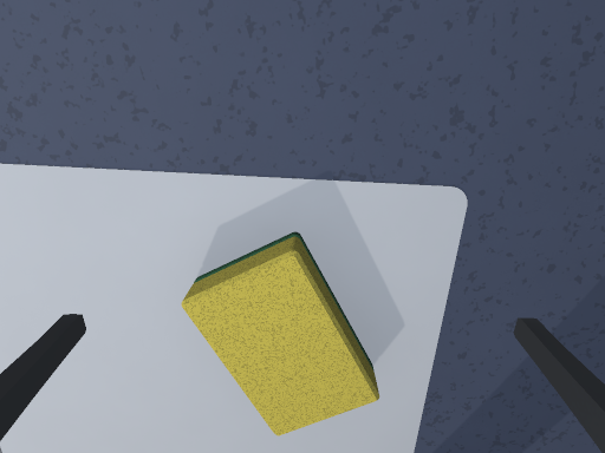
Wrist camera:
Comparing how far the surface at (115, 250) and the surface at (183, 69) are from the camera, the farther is the surface at (115, 250).
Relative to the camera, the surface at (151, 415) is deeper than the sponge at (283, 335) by 5.9 cm.
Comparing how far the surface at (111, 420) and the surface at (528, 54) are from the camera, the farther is the surface at (111, 420).
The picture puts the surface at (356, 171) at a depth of 18.6 cm.
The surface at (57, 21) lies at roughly 16.6 cm from the camera.
